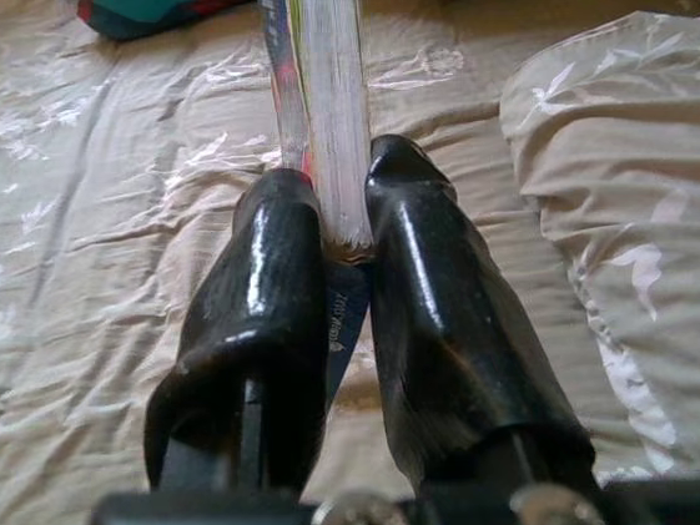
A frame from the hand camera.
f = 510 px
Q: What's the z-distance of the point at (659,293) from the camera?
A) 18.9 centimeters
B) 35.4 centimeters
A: B) 35.4 centimeters
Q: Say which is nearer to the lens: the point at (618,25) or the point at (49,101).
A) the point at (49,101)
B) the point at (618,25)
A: B) the point at (618,25)
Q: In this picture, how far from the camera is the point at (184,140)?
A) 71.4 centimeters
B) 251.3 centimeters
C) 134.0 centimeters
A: A) 71.4 centimeters
